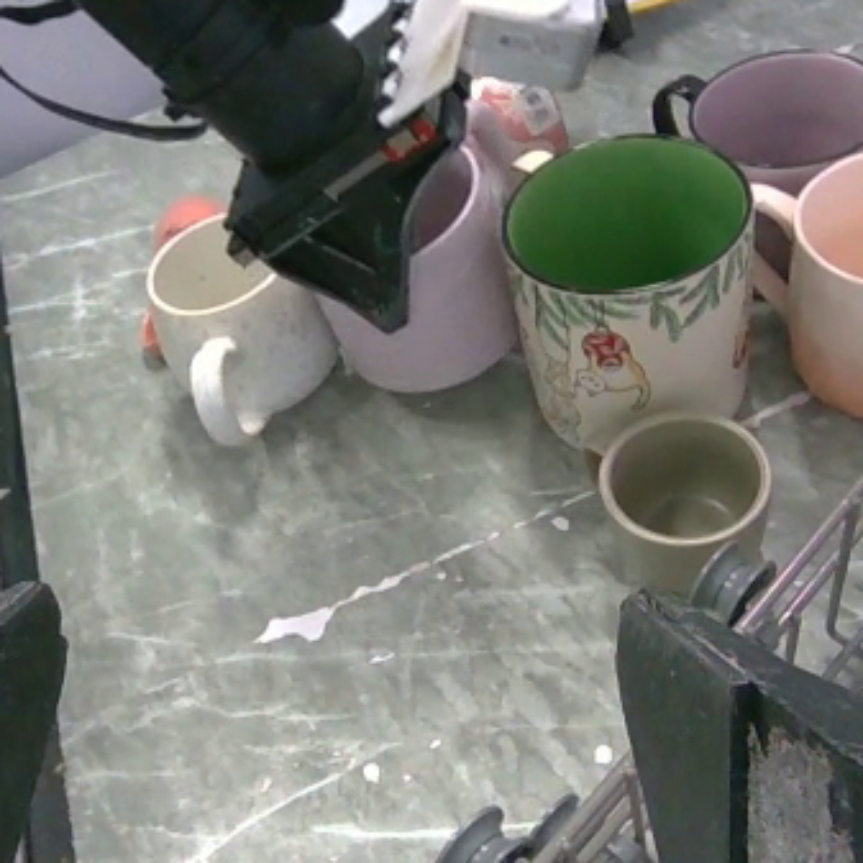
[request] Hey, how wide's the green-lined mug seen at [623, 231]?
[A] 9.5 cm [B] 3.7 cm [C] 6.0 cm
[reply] [A] 9.5 cm
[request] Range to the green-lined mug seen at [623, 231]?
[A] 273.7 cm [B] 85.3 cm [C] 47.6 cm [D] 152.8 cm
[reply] [C] 47.6 cm
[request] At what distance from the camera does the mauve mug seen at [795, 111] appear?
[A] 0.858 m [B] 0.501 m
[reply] [B] 0.501 m
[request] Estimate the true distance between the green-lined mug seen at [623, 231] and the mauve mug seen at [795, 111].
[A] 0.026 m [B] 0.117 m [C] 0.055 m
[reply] [B] 0.117 m
